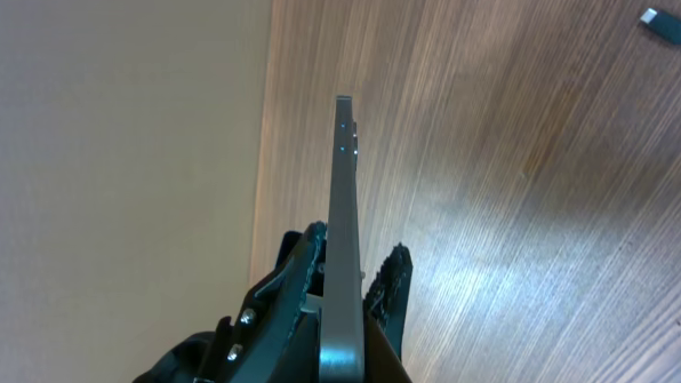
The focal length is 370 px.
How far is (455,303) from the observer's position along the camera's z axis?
1.362 feet

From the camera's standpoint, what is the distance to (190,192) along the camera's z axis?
0.54m

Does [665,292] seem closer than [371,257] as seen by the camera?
Yes

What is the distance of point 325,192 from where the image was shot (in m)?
0.52

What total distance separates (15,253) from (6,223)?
3.9 cm

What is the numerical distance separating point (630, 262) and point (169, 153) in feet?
1.67

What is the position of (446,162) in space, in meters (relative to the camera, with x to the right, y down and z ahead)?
(0.109, -0.030, 0.384)

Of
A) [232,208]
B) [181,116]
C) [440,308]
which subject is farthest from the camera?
[232,208]

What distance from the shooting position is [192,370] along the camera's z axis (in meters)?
0.24

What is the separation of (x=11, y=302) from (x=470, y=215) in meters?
0.52

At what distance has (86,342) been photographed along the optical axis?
514mm

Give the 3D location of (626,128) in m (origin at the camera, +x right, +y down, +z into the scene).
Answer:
(0.215, -0.047, 0.276)

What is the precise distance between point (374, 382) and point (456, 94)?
34.0cm

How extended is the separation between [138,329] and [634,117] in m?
0.67

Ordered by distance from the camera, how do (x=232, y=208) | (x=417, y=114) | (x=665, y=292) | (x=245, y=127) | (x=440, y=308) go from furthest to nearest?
(x=232, y=208), (x=245, y=127), (x=440, y=308), (x=417, y=114), (x=665, y=292)

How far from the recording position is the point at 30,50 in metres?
0.34

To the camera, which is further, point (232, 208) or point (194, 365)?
point (232, 208)

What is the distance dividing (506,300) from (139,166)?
17.83 inches

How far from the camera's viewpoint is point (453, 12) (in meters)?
0.34

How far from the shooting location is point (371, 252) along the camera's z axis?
0.49 metres

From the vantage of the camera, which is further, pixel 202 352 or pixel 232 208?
pixel 232 208

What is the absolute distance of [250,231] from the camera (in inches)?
26.34

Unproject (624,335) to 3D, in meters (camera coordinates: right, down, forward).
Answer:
(0.240, 0.121, 0.309)
